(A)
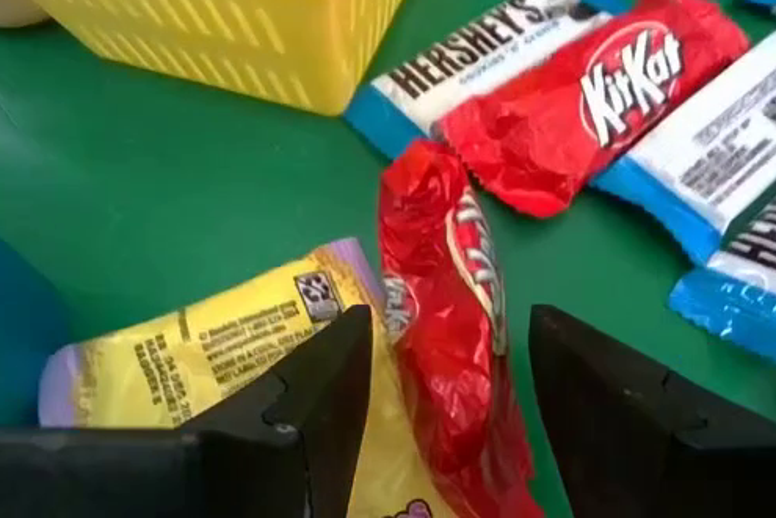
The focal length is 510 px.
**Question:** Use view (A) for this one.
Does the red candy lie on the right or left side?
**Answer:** Right.

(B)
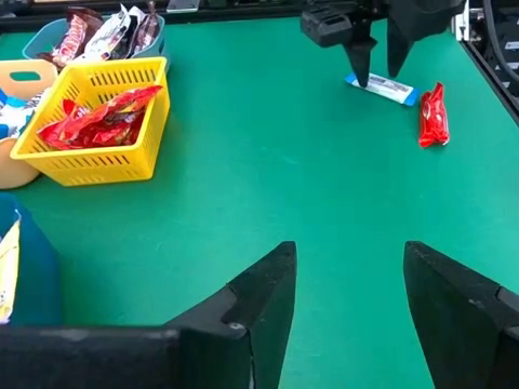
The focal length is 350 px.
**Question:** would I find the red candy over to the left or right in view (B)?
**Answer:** Right.

